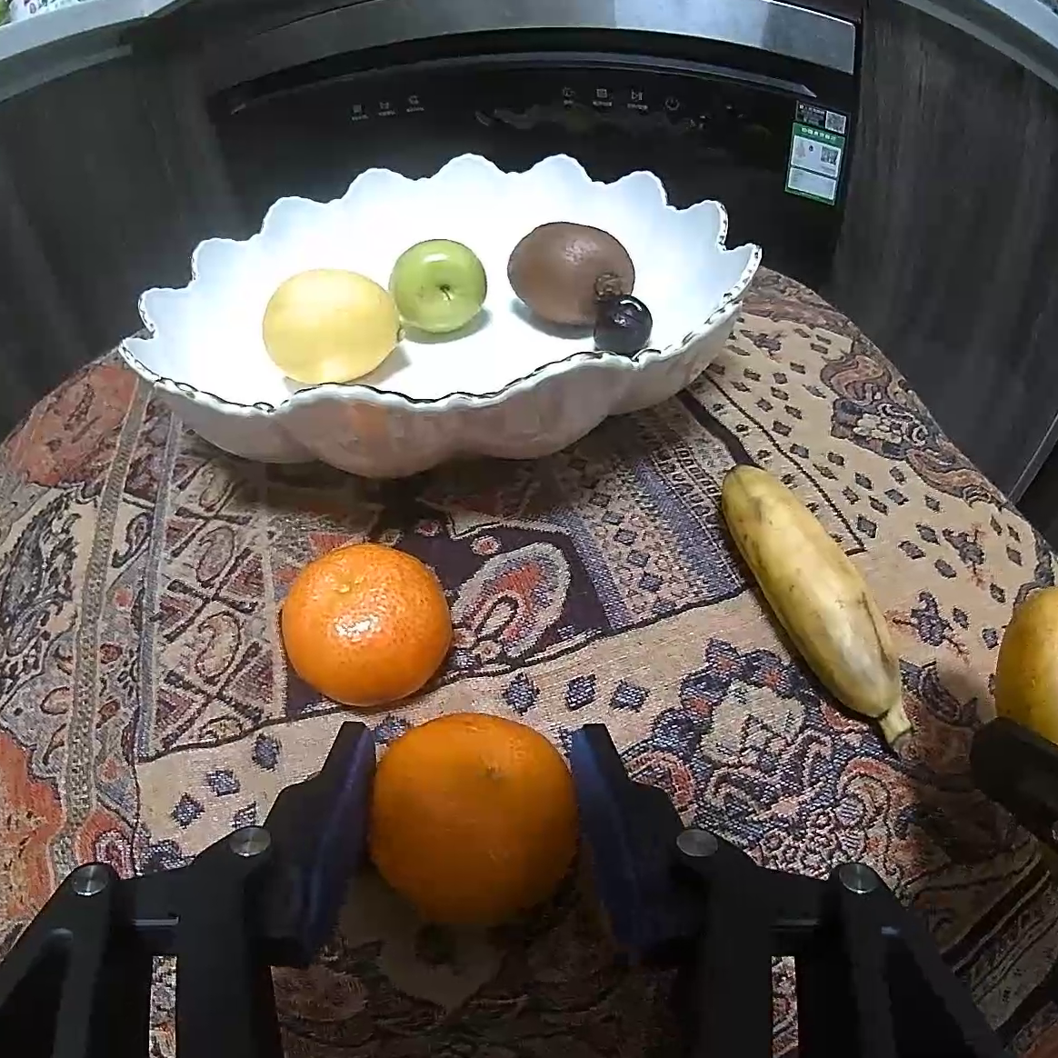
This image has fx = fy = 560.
In the image, which direction should the small dark fruit at pixel (623,320) be nudged to increase its distance from the round green apple, right or left? Answer: right
If you average the pixel positions of the brown kiwi and the small orange mandarin at pixel (365,615), is the result to the left or right of the brown kiwi? Answer: left
With a horizontal ruler's zero at the left edge of the photo, which has the larger reading, the small dark fruit at pixel (623,320) or the round green apple? Answer: the small dark fruit
